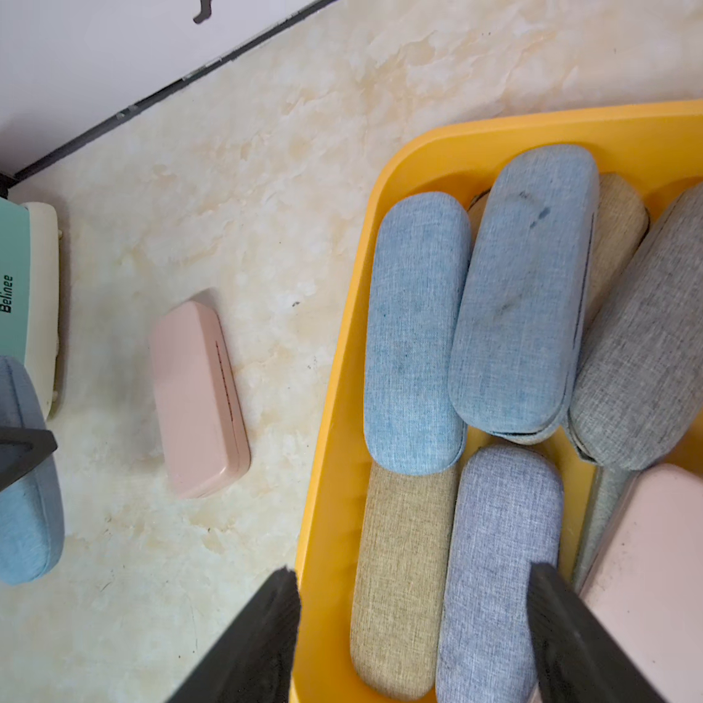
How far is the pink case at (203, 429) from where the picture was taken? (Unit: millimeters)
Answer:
The depth is 362 mm.
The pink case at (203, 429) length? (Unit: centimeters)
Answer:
Around 17.2 cm long.
